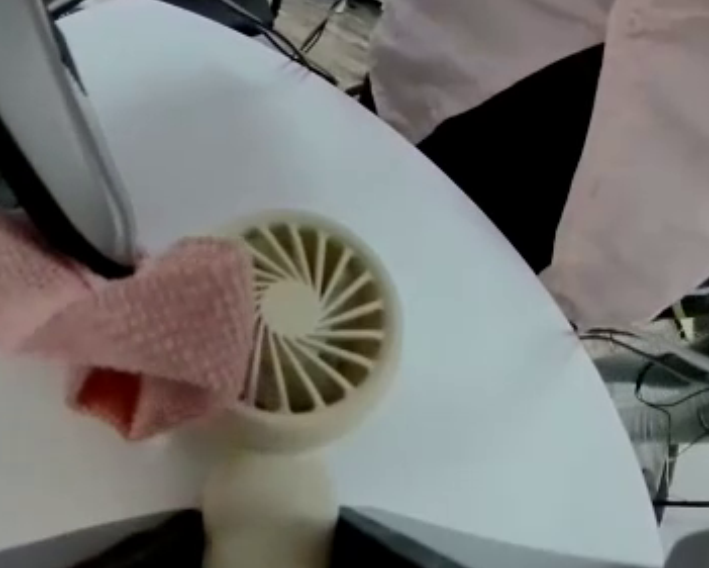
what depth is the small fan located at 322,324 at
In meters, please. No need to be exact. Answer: Roughly 0.08 m from the viewpoint.
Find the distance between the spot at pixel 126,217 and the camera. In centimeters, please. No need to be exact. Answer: About 6 cm from the camera.
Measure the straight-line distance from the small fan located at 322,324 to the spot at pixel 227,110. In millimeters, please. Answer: Close to 161 mm.
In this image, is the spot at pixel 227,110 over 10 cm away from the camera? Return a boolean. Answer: True
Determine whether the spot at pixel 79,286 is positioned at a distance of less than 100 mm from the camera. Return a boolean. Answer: True
